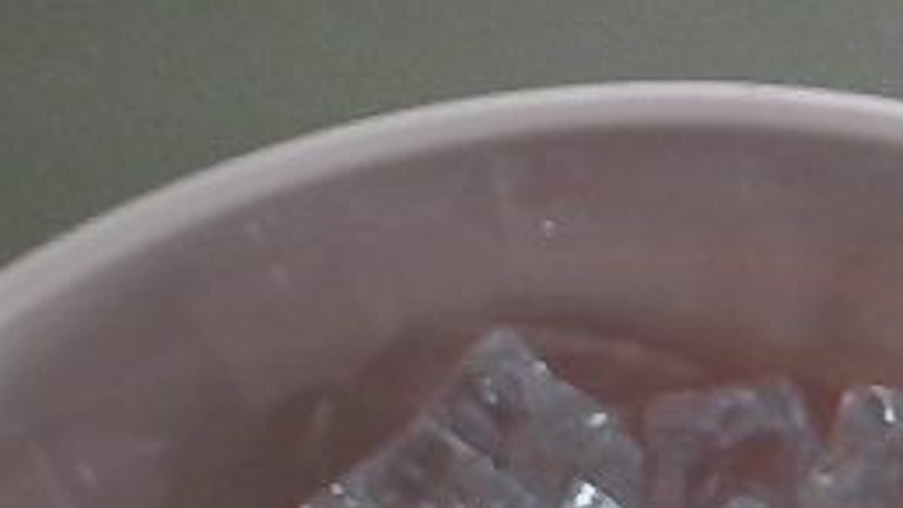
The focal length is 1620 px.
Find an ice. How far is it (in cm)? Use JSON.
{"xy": [719, 443], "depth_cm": 18.4}
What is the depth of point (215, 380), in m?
0.15
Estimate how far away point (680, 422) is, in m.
0.18
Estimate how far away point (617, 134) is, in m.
0.13
